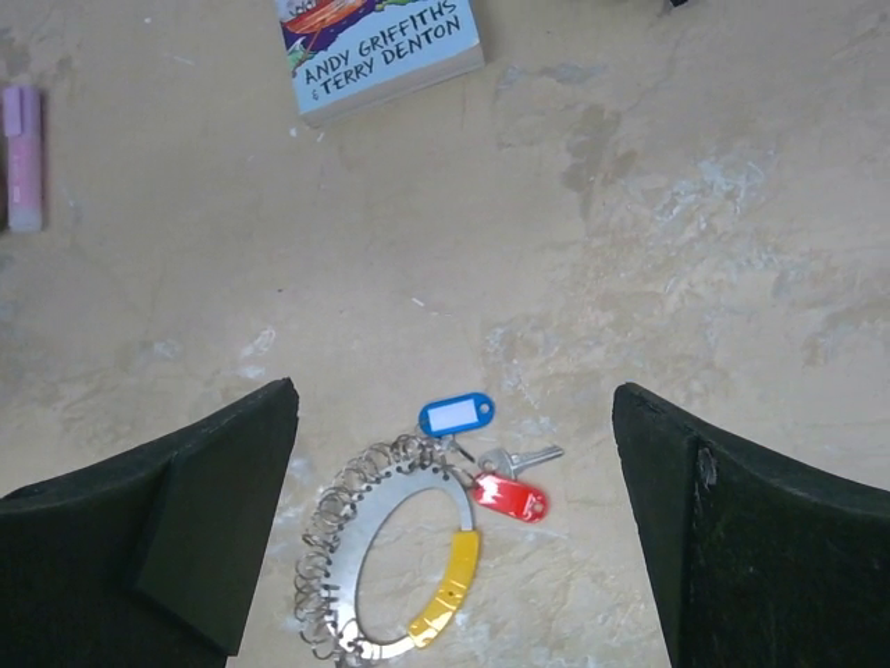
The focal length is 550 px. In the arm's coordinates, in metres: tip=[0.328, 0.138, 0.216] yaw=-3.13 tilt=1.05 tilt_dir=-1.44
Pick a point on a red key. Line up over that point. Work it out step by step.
Red key: at (518, 500)
Where the gripper would land: (520, 412)
Offset right in the picture ≈ -0.003 m
Offset up in the picture ≈ -0.054 m
Picture right, in the arm's axes = (cos(yaw), sin(yaw)) = (cos(-3.13), sin(-3.13)) = (-1.000, -0.012)
Picture up, in the arm's axes = (-sin(yaw), cos(yaw)) = (0.012, -1.000)
Move = offset right · picture right + offset up · picture up = -0.003 · (-1.000, -0.012) + (-0.054) · (0.012, -1.000) = (0.002, 0.054) m
Target = tip + move = (0.328, 0.138) + (0.002, 0.054) = (0.330, 0.192) m
Length of the move = √(0.002² + 0.054²) = 0.054 m
Lined up before the move (within 0.02 m)? 0.054 ≥ 0.02, so no
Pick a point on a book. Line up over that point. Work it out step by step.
Book: at (356, 52)
Where the gripper would land: (520, 412)
Offset right in the picture ≈ -0.101 m
Offset up in the picture ≈ 0.241 m
Picture right, in the arm's axes = (cos(yaw), sin(yaw)) = (cos(-3.13), sin(-3.13)) = (-1.000, -0.012)
Picture up, in the arm's axes = (-sin(yaw), cos(yaw)) = (0.012, -1.000)
Move = offset right · picture right + offset up · picture up = -0.101 · (-1.000, -0.012) + 0.241 · (0.012, -1.000) = (0.104, -0.240) m
Target = tip + move = (0.328, 0.138) + (0.104, -0.240) = (0.432, -0.102) m
Length of the move = √(0.104² + (-0.240)²) = 0.262 m
Lined up before the move (within 0.02 m)? 0.262 ≥ 0.02, so no
